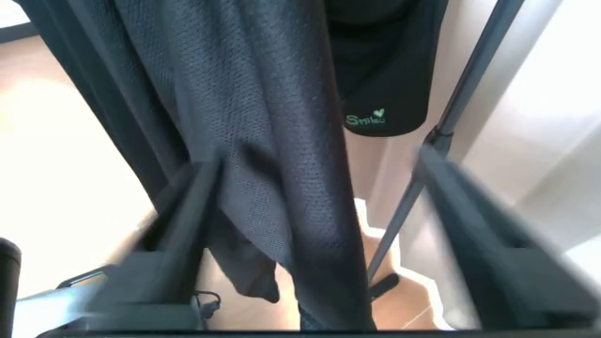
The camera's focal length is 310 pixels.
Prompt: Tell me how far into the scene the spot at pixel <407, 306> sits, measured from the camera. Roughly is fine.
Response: around 103 cm

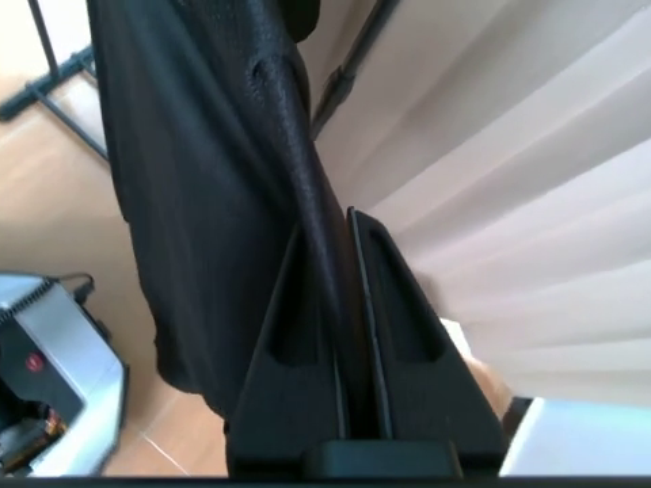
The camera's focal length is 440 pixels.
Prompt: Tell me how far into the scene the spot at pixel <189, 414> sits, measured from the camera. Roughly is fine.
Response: around 110 cm

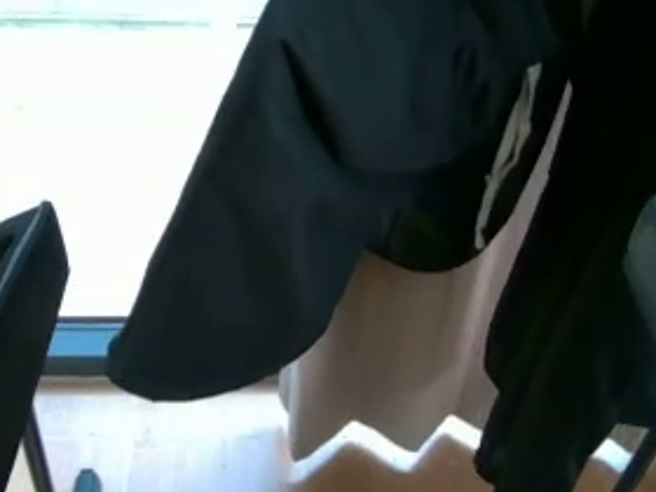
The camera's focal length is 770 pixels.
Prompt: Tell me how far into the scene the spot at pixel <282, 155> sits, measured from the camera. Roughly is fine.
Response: around 55 cm

